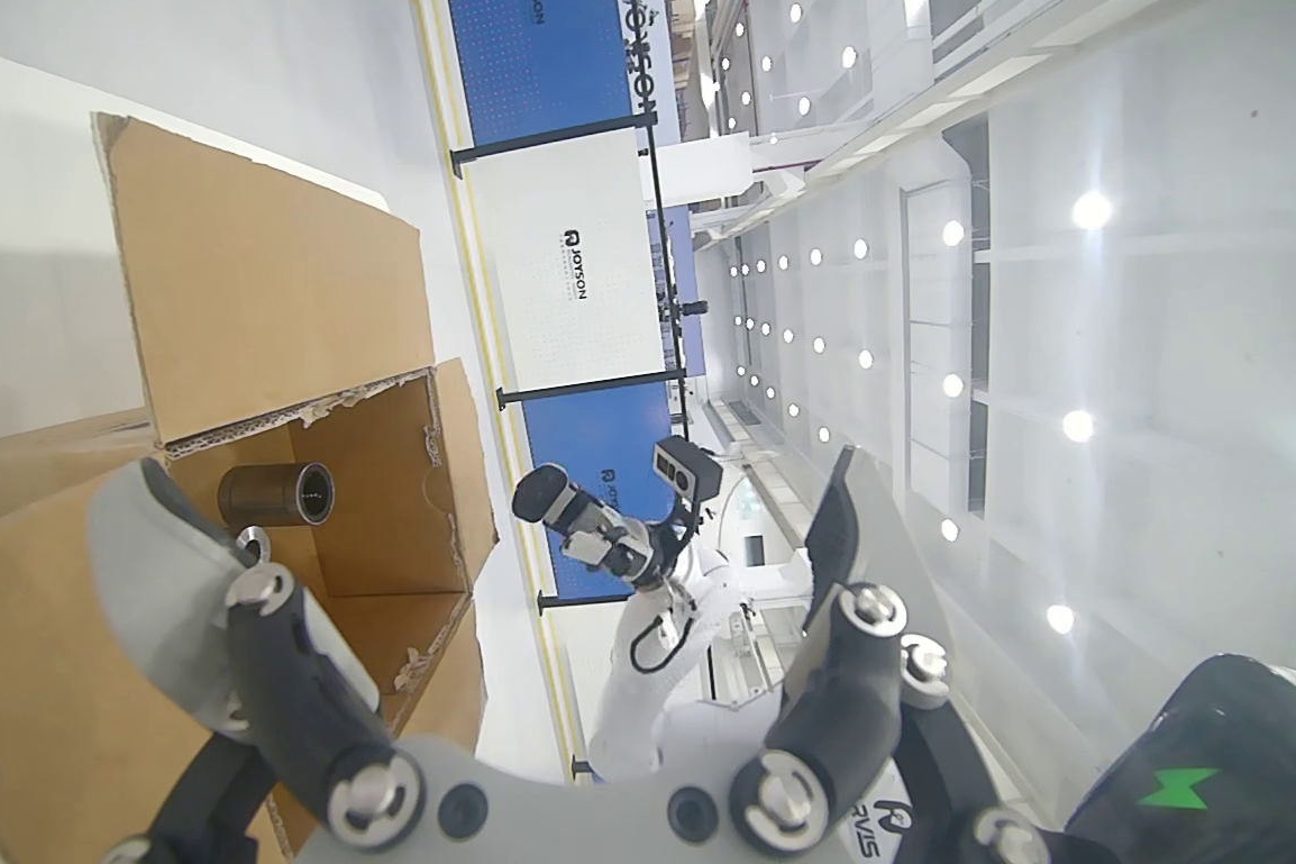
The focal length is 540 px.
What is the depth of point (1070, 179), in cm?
354.5
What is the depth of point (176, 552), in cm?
8.2
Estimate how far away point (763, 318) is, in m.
7.224
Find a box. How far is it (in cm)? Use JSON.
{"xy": [276, 298], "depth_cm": 26.2}
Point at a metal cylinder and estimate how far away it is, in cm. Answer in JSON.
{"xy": [256, 496], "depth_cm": 40.2}
